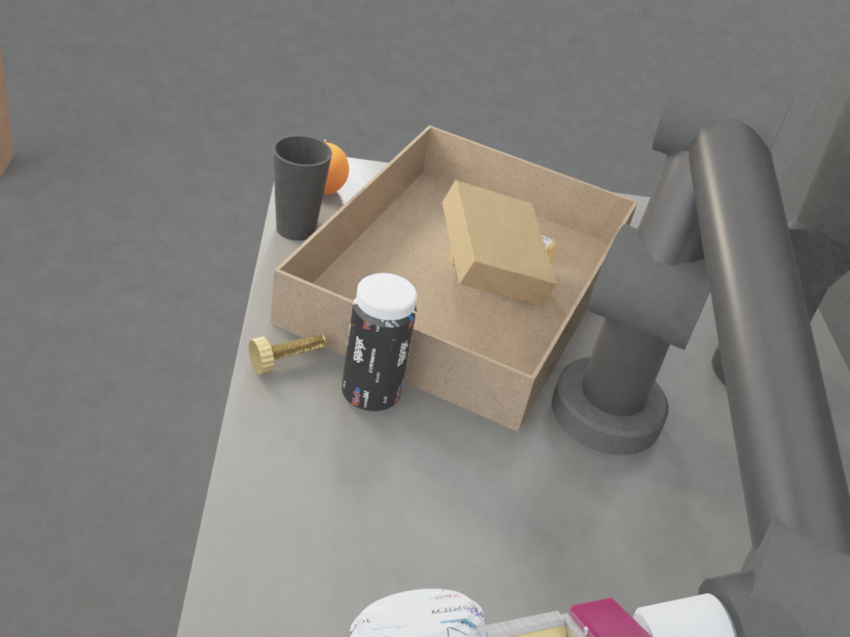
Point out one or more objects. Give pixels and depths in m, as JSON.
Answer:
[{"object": "cup", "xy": [299, 184], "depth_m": 1.169}, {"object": "bolt", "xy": [268, 354], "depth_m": 1.018}]

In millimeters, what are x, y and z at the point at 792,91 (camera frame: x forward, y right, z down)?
(881, 326, -201)

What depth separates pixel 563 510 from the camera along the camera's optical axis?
0.96 metres

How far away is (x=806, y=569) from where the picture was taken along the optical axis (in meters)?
0.63

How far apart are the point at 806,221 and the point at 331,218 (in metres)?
0.52

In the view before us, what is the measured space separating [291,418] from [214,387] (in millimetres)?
1004

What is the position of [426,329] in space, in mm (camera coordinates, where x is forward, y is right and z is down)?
(1133, 1, 13)

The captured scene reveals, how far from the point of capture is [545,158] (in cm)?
286.8

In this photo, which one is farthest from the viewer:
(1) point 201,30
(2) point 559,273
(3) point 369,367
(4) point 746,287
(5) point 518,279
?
(1) point 201,30

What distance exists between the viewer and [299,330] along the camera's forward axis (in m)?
1.09

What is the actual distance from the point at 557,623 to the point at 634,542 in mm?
287

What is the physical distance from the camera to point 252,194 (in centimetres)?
249.8

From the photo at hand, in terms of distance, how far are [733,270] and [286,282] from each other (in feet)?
1.56

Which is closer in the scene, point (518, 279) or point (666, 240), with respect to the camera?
point (666, 240)

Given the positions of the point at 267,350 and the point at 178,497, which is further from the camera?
the point at 178,497

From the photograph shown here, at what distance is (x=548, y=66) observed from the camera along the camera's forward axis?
132.07 inches

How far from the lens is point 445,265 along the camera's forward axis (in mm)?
1234

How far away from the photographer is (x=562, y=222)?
1.34 m
